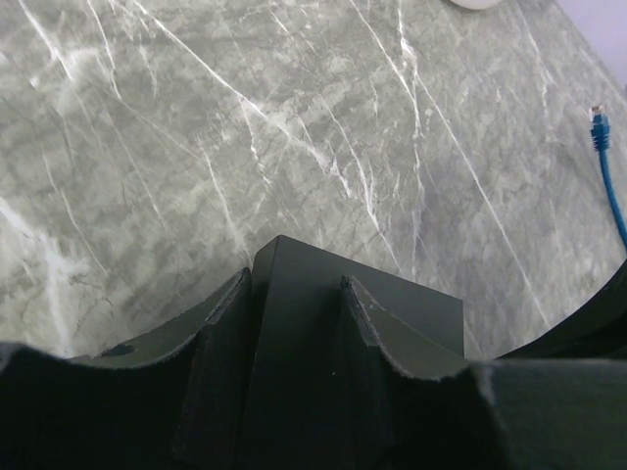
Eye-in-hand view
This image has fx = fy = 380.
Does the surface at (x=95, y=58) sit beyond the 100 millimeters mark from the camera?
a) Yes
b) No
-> a
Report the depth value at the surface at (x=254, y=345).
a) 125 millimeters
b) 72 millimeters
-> a
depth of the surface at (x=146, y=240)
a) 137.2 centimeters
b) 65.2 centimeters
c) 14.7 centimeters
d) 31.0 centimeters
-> c
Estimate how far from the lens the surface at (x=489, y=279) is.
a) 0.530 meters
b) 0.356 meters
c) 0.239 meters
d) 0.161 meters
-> c
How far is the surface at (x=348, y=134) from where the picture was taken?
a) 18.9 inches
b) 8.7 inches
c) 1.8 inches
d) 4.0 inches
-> b
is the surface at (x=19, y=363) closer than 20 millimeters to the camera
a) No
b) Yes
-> a
